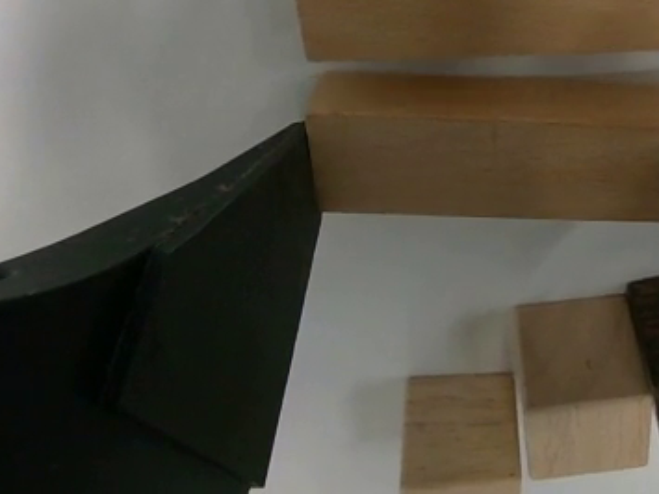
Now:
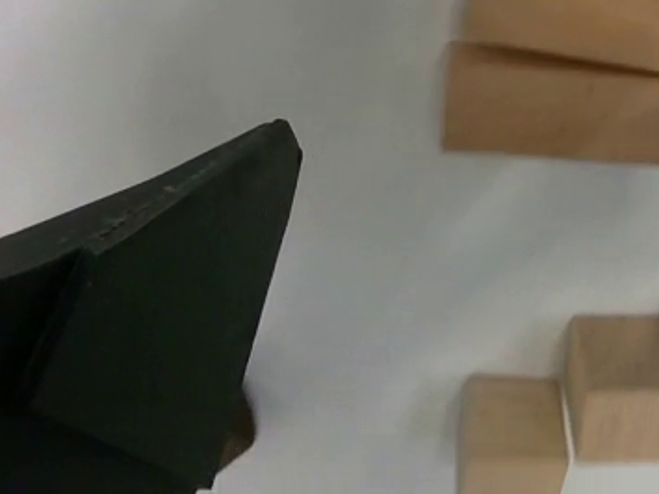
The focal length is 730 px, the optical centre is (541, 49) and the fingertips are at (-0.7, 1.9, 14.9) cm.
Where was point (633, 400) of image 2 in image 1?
[582, 414]
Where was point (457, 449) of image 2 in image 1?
[402, 458]
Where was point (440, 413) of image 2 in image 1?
[381, 415]
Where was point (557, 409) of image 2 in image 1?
[511, 411]
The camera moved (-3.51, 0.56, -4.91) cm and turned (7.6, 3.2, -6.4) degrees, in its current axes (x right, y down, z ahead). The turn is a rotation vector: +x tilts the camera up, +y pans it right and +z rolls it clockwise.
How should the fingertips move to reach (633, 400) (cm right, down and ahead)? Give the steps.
In image 1: (582, 414)
Lens distortion: small
With the camera's turn undone = (582, 414) rotated by (-7.6, -3.2, 6.4) degrees = (493, 544)
Parallax in y = 544 - 400 = 144 px
Pixels from centre = 544 - 49 = 495 px
Depth = (focal length * move down - pixels from centre * move ahead) / parallax = (730 * 0.56 - 495 * (-4.91)) / 144 = (408.8 - (-2430.45)) / 144 = 2839.25 / 144 = 19.7 cm
Right of the camera = (x - centre x) * depth / focal length = (633 - 541) * 19.7 / 730 = 2.5 cm
Down from the camera = (y - centre y) * depth / focal length = (400 - 49) * 19.7 / 730 = 9.5 cm
Offset = (right, down, depth) - fingertips = (2.5, 9.5, 19.7) - (-0.7, 1.9, 14.9) = (3.2, 7.6, 4.8) cm
Would closing now pinch that exact spot? no
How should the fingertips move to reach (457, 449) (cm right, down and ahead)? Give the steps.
In image 1: (402, 458)
Lens distortion: small
With the camera's turn undone = (402, 458) rotated by (-7.6, -3.2, 6.4) degrees = (289, 581)
Parallax in x = 289 - 457 = -168 px
Pixels from centre = 289 - 541 = -252 px
Depth = (focal length * move right - pixels from centre * move ahead) / parallax = (730 * (-3.51) - (-252) * (-4.91)) / (-168) = (-2562.3 - 1237.32) / (-168) = -3799.62 / (-168) = 22.6 cm
Right of the camera = (x - centre x) * depth / focal length = (457 - 541) * 22.6 / 730 = -2.6 cm
Down from the camera = (y - centre y) * depth / focal length = (449 - 49) * 22.6 / 730 = 12.4 cm
Offset = (right, down, depth) - fingertips = (-2.6, 12.4, 22.6) - (-0.7, 1.9, 14.9) = (-1.9, 10.5, 7.7) cm
Would closing now pinch that exact spot? no
